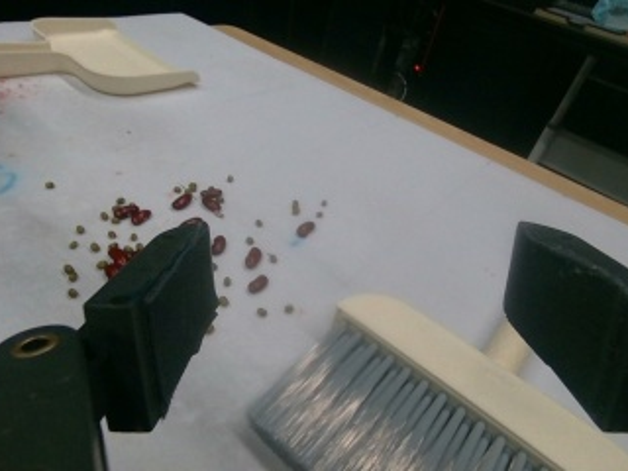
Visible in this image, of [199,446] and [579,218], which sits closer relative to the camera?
[199,446]

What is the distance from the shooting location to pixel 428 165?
16.22 inches

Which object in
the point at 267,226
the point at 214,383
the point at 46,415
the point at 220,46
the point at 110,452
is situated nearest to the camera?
the point at 46,415

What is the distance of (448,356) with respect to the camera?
0.754 feet

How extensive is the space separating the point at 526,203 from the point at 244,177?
25.9cm

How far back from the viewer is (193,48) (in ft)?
1.785

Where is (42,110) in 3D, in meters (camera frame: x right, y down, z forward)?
(-0.224, -0.103, 0.356)

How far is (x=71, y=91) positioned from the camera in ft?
1.292

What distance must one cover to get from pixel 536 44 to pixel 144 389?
70.24 inches

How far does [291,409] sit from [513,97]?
170.3 centimetres

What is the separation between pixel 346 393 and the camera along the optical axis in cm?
20.6

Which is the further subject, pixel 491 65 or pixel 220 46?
pixel 491 65

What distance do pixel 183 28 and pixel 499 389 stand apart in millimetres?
601

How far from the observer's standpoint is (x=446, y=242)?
1.047ft

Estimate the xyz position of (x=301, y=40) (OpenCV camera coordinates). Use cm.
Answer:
(-4.3, -67.5, 147.2)

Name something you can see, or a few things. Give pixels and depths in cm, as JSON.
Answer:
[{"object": "bristles", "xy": [373, 413], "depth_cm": 20.0}]

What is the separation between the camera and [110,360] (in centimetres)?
6.6

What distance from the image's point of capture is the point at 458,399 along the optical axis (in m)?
0.209
